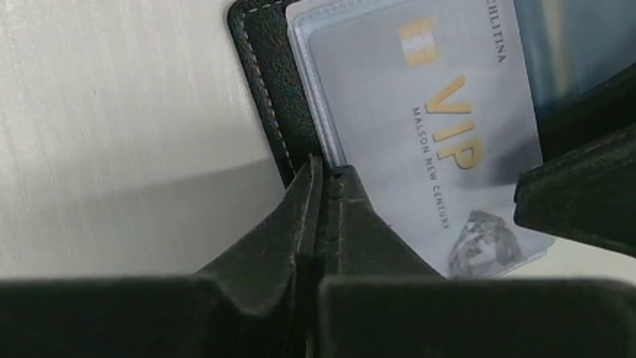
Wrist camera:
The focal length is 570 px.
Which way — right or left — should the gripper move to back off from the pale silver-grey credit card? Answer in JSON.
Answer:
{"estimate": "left"}
Which horizontal direction in the frame leads the pale silver-grey credit card to the card holder at pixel 257,19? Answer in JSON.
Answer:
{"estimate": "left"}
Picture-wise, is the pale silver-grey credit card up or down from the card holder at pixel 257,19? Answer in JSON.
Answer:
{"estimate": "down"}
